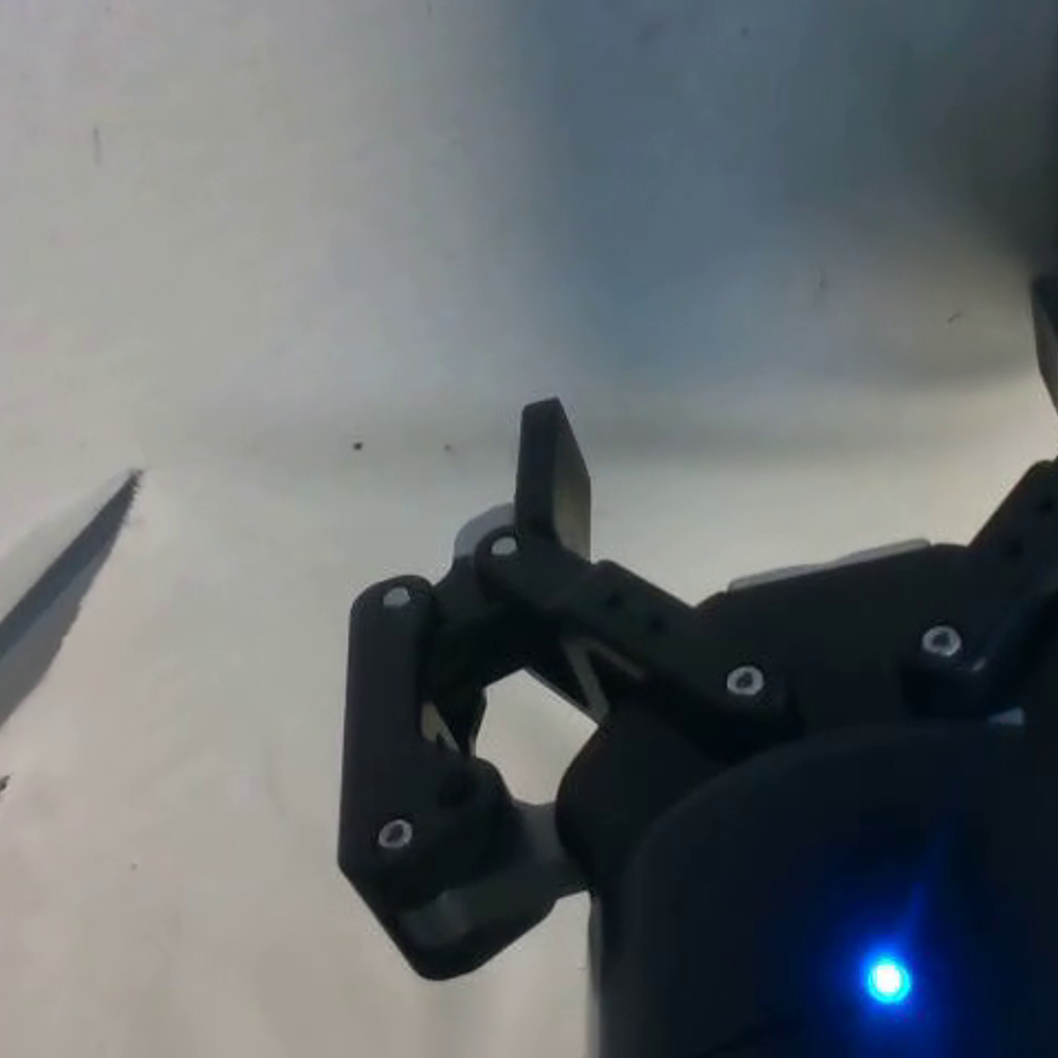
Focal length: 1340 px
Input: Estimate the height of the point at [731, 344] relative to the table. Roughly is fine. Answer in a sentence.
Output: It's 0in up.
